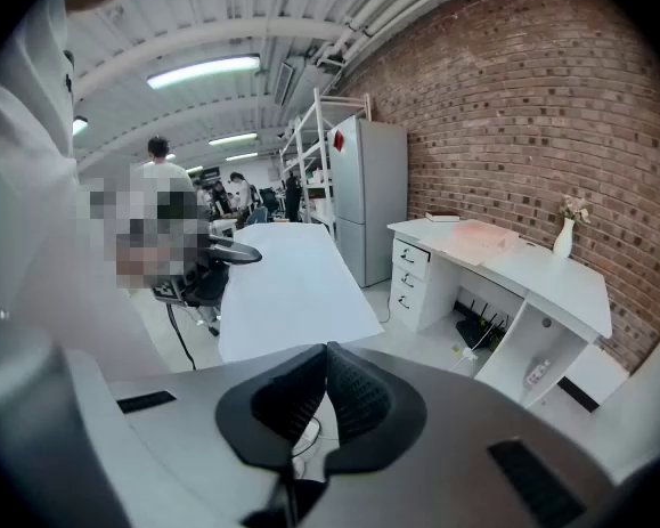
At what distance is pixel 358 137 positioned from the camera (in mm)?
1224

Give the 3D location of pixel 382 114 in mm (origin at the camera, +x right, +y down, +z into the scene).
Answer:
(640, -1765, 1612)

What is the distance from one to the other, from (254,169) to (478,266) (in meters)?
5.74

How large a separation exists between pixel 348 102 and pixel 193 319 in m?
3.22

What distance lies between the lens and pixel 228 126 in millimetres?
3541

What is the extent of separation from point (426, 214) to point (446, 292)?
0.65m

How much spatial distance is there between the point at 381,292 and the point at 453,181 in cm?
125.2

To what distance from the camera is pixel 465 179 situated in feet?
3.58

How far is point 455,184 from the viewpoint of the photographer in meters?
1.19

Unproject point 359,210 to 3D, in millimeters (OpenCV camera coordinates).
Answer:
(271, -484, 1511)

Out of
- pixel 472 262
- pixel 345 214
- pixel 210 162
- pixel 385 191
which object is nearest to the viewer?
pixel 472 262

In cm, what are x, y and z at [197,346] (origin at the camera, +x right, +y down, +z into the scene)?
(-123.6, 78.9, 130.2)

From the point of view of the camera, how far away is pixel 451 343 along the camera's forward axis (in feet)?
3.67

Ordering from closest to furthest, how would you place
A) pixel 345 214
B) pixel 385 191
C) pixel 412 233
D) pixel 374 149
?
pixel 412 233 → pixel 374 149 → pixel 385 191 → pixel 345 214

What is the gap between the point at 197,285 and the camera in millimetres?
211

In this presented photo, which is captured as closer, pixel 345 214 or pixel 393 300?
pixel 393 300

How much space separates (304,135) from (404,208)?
215.0 centimetres

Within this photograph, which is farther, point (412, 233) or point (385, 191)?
point (385, 191)

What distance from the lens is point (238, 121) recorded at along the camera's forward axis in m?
3.48

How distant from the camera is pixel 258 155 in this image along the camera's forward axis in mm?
4465

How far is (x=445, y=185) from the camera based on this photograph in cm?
128.3

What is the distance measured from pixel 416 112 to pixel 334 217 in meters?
1.43

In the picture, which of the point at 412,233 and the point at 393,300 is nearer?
the point at 412,233
